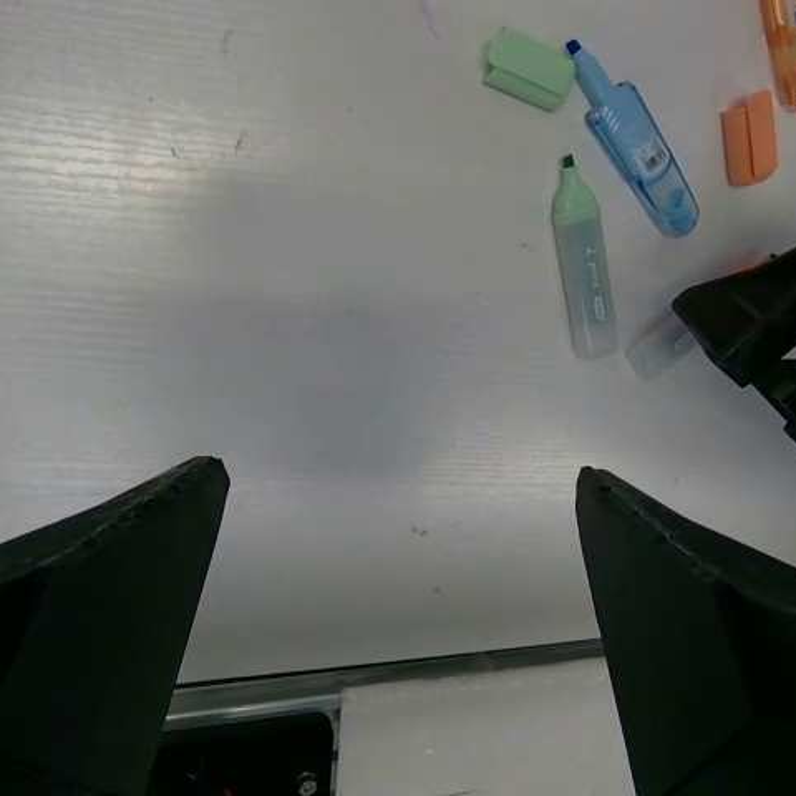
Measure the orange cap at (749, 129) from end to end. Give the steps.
Physical size ≈ 4.1 cm
Edges: (746, 100), (755, 183)
Size in pixels = √((755 - 746)² + (183 - 100)²) = 83 px
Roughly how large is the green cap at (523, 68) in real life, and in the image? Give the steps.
Physical size ≈ 4.1 cm
Edges: (487, 52), (569, 88)
Size in pixels = √((569 - 487)² + (88 - 52)²) = 90 px
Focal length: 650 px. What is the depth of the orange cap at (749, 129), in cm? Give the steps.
Distance from the camera = focal length × physical size / size in pixels = 650 × 4.1 / 83 = 32.1 cm
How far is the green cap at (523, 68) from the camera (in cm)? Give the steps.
Distance from the camera = focal length × physical size / size in pixels = 650 × 4.1 / 90 = 29.6 cm
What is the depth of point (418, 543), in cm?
35.9
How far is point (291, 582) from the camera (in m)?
0.343
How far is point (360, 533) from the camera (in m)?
0.347
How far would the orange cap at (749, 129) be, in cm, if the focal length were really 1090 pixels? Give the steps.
Distance from the camera = focal length × physical size / size in pixels = 1090 × 4.1 / 83 = 53.8 cm
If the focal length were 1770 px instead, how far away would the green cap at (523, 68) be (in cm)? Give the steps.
Distance from the camera = focal length × physical size / size in pixels = 1770 × 4.1 / 90 = 80.6 cm
